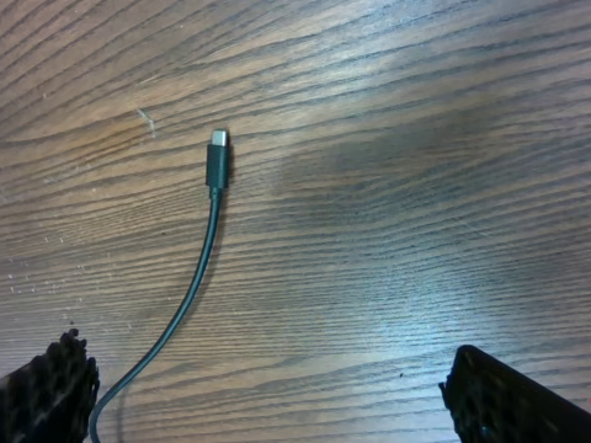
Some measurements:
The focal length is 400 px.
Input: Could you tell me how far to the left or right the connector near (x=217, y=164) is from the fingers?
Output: 0.029 m to the left
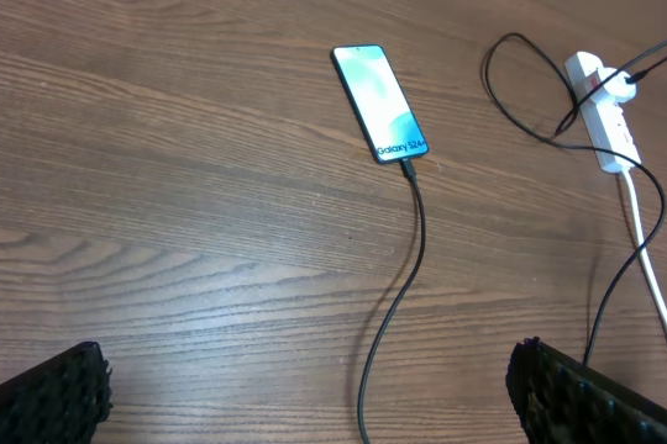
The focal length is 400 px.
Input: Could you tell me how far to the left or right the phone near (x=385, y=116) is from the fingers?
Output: 0.101 m to the right
